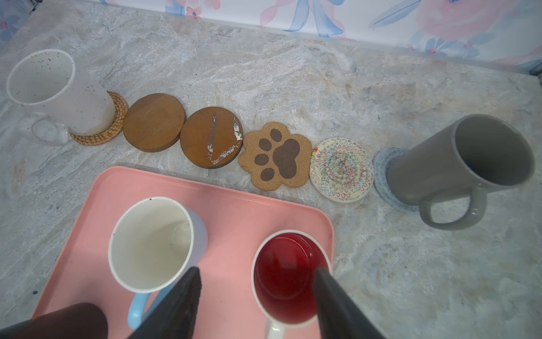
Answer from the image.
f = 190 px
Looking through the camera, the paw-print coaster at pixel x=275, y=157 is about 33 cm away.
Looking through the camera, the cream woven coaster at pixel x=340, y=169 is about 32 cm away.
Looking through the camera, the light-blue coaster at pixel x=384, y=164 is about 32 cm away.
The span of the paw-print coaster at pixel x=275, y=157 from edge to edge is 12 cm.
